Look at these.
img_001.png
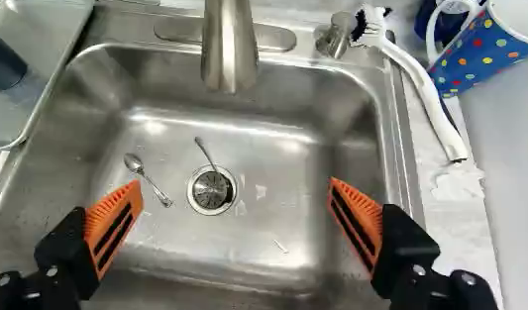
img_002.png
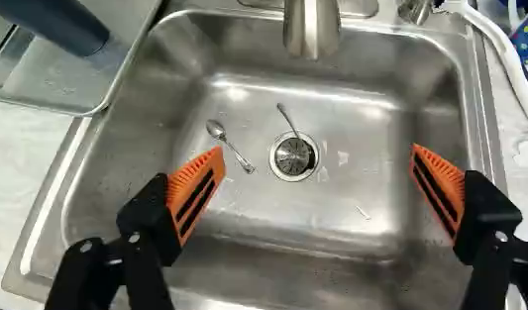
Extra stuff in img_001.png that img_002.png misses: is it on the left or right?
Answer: right
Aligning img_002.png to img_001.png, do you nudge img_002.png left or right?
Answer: left
